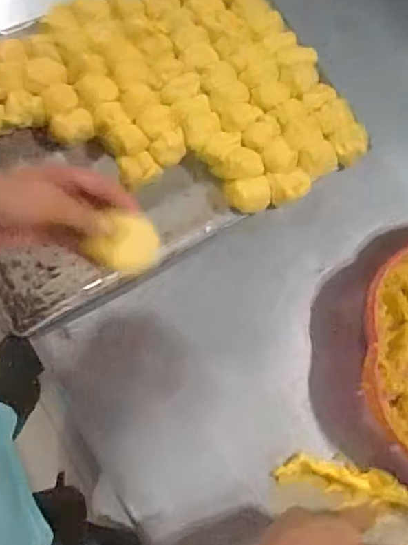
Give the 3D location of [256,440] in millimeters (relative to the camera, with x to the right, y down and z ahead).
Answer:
(50, 163, 548)

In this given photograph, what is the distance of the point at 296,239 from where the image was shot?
0.61 m

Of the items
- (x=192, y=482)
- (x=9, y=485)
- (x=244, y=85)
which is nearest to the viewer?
(x=9, y=485)

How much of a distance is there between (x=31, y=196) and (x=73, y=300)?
0.17 metres

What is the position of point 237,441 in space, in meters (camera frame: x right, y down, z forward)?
(0.032, 0.163, 0.547)

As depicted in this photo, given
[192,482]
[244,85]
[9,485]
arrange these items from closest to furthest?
1. [9,485]
2. [192,482]
3. [244,85]

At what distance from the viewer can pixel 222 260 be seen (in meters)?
0.59

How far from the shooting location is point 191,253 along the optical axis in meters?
0.58

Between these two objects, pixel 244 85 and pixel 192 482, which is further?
pixel 244 85

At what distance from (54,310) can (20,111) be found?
21.4 cm

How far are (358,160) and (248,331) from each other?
9.46 inches

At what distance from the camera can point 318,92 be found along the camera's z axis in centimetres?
59.8

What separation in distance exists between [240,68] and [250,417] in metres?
0.38

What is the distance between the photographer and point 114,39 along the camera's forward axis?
59.2 cm

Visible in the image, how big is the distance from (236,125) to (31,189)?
0.26 m

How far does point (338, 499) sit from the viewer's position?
21.43 inches

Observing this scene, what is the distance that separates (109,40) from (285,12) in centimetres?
23.3

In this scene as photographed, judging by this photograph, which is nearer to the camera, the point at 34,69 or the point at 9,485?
the point at 9,485

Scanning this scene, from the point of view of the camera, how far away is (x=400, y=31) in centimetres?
65.9

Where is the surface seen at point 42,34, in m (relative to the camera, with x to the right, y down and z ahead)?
(-0.181, -0.266, 0.578)

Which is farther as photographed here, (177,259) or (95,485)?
(177,259)

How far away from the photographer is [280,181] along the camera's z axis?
586 mm

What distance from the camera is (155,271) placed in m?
0.57
